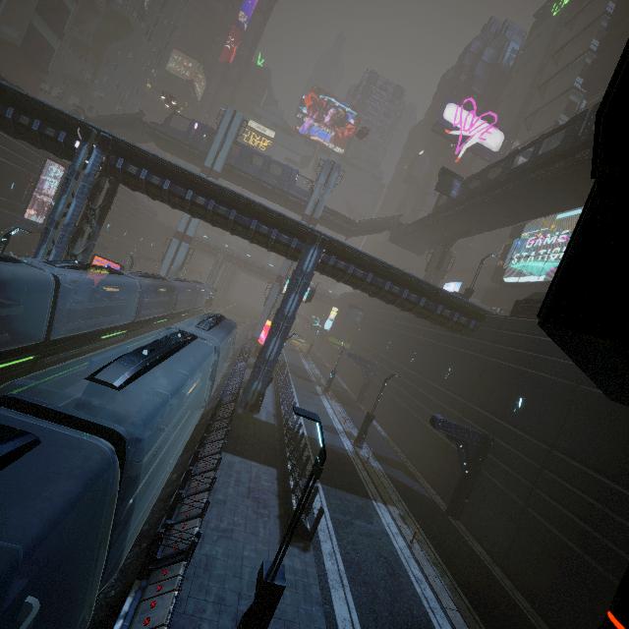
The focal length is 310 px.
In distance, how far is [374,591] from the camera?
10.1 meters

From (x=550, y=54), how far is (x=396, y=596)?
3215 inches

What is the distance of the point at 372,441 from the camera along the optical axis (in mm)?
24250

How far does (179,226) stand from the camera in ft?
132

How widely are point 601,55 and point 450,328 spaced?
42033 mm

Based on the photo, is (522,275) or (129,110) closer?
(522,275)

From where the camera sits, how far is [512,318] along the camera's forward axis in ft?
63.5

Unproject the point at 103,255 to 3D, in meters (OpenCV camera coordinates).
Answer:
(-32.15, -9.07, 47.97)

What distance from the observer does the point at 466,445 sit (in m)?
17.0

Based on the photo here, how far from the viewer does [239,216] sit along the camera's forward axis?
1895cm

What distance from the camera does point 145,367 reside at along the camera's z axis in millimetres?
6684

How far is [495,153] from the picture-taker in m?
58.6

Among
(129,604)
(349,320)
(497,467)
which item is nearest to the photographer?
(129,604)

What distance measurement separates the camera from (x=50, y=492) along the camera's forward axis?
422cm

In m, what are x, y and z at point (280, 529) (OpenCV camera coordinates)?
(-1.19, 7.54, 11.04)

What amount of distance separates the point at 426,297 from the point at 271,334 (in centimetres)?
1060

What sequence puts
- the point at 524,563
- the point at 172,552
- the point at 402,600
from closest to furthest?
the point at 172,552 < the point at 402,600 < the point at 524,563

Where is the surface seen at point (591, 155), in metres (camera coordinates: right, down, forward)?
(17.55, -10.07, 19.95)

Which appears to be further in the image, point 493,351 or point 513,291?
point 513,291

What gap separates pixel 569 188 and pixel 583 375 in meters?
16.5

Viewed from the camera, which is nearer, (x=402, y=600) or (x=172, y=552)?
(x=172, y=552)

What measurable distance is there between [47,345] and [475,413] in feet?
72.9

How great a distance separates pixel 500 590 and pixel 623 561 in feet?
15.2
